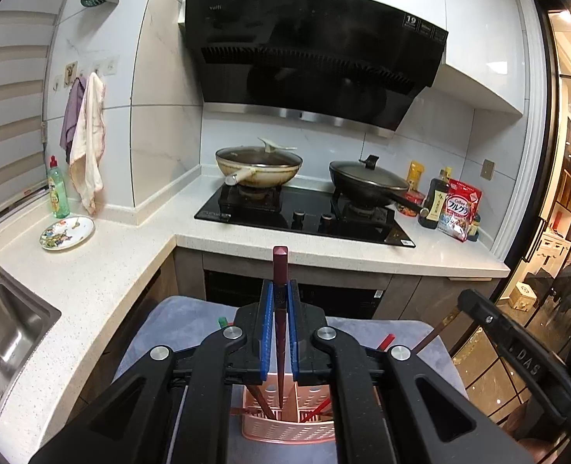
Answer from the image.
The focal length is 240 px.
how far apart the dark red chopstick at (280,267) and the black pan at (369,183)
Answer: 71.4 cm
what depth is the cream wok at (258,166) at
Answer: 73.4 cm
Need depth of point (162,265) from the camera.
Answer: 57.9 cm
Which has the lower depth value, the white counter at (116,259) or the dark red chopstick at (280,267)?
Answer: the dark red chopstick
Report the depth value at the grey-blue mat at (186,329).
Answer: 42.9 cm
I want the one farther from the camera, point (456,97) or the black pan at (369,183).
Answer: point (456,97)
